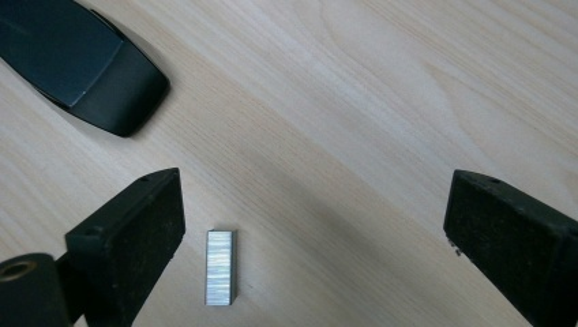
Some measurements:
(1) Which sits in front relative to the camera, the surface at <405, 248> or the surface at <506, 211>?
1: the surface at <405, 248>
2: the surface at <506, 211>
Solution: 2
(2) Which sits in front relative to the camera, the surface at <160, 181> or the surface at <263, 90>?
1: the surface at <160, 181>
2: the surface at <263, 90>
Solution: 1
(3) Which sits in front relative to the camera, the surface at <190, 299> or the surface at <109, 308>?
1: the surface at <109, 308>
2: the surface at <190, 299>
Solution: 1
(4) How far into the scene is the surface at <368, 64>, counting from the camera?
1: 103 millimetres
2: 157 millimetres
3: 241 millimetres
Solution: 2
